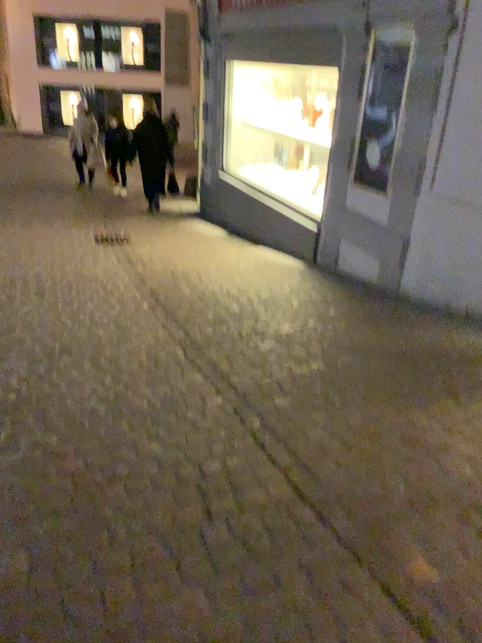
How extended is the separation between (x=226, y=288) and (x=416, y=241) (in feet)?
4.49

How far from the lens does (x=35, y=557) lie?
157 cm

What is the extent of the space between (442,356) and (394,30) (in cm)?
229

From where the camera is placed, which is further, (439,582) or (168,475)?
(168,475)

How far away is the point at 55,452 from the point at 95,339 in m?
1.11

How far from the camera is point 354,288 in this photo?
12.8ft

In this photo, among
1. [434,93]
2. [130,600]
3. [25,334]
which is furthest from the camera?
[434,93]

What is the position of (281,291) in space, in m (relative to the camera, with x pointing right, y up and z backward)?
(0.29, 0.16, -3.76)

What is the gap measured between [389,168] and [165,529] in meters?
3.10

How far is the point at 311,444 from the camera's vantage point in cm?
225

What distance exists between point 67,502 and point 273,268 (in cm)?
282

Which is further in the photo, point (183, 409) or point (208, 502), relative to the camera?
point (183, 409)

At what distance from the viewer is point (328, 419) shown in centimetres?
244

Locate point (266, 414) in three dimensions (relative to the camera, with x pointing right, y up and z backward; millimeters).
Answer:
(121, -465, -2473)

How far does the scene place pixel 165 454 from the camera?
213 cm

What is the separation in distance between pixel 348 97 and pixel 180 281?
6.59ft

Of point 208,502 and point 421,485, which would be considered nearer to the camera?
point 208,502

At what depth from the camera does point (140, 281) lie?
13.2 feet

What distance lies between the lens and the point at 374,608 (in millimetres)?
1492

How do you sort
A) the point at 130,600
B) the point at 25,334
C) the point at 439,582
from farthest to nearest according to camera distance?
the point at 25,334 > the point at 439,582 > the point at 130,600

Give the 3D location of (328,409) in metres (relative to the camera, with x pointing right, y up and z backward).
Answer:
(0.42, -0.45, -2.53)

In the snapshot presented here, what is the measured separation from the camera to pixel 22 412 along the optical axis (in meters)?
2.38

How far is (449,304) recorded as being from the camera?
11.4ft
